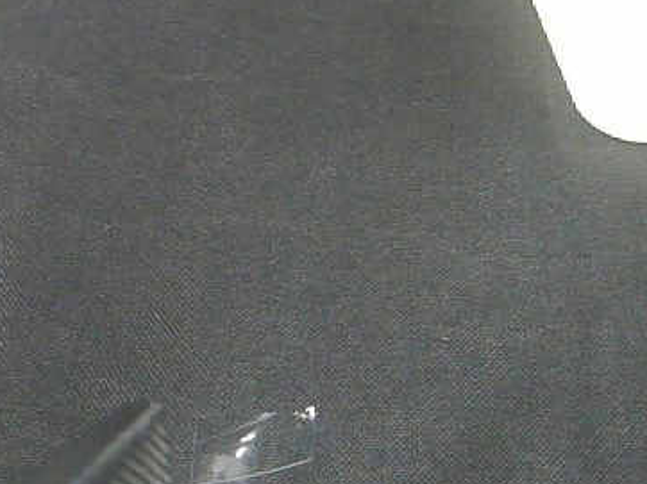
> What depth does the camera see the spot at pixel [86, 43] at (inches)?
Around 18.5 inches
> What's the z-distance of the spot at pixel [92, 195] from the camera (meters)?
Around 0.417 meters
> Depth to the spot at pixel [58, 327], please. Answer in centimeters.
Around 37.9 centimeters
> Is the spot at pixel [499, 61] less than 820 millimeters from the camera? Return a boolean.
True
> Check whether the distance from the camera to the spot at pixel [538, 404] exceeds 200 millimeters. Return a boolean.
True
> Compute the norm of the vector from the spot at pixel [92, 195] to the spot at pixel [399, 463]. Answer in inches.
Around 7.3 inches
